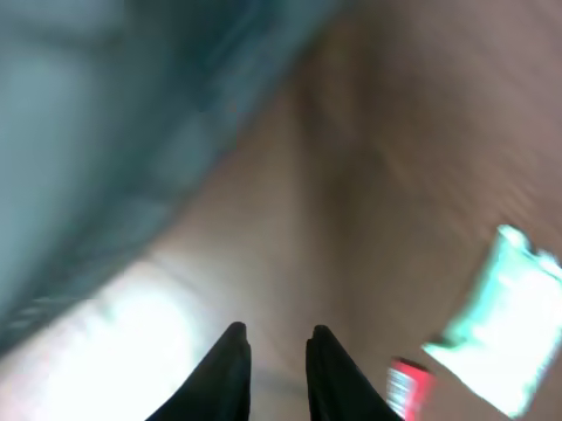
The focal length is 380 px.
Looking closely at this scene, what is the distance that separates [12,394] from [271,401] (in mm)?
200

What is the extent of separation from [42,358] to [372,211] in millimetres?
292

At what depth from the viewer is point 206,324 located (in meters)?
0.307

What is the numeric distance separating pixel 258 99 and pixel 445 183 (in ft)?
0.593

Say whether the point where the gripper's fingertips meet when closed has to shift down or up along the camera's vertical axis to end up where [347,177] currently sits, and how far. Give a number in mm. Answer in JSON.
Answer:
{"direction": "up", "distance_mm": 63}

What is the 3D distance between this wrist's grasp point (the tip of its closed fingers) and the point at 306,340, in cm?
23.3

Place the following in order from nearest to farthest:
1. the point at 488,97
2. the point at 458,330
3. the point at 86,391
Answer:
the point at 86,391 → the point at 458,330 → the point at 488,97

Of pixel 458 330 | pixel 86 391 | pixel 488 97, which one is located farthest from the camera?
pixel 488 97

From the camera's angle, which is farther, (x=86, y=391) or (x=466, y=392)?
(x=466, y=392)

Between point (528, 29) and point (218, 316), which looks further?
point (528, 29)

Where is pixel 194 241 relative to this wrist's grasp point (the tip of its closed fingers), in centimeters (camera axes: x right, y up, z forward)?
(-6.8, 0.8, 21.6)

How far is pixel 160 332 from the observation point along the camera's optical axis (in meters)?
0.302

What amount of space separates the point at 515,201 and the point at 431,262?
0.325 feet

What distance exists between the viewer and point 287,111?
0.328m

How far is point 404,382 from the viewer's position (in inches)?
12.56

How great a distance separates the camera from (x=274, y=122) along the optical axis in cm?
32.6

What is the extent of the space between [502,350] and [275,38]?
1.063 ft

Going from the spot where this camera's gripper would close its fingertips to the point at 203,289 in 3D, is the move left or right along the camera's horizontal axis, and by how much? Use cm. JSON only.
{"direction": "left", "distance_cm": 6.1}

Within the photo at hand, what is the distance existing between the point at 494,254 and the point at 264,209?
20.7cm

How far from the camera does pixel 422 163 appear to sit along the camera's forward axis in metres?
0.339

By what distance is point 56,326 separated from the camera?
294mm

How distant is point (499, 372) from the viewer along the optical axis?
12.47 inches

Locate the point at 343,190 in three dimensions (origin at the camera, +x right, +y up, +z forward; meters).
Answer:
(0.054, 0.018, 0.328)

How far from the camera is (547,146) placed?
0.354 meters

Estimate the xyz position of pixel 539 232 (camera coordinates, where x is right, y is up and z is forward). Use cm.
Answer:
(23.5, -2.0, 34.6)

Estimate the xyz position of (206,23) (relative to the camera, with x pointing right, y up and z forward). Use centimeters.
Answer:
(-6.2, 15.5, 31.4)
